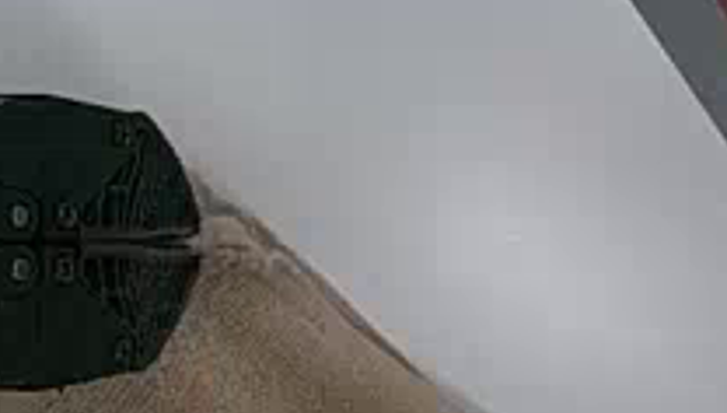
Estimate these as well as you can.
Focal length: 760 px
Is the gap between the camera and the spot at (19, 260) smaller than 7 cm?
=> no
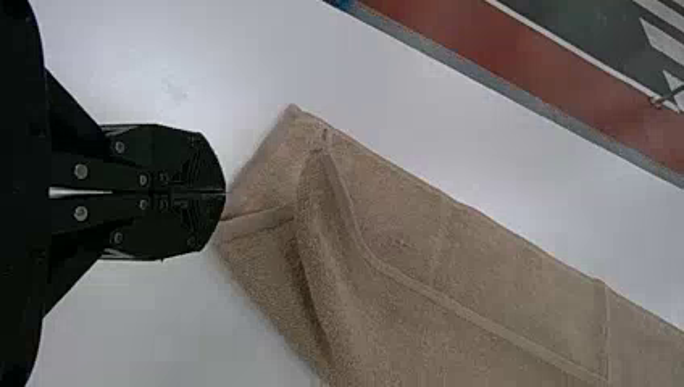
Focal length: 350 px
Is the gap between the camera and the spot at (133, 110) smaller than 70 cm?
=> yes
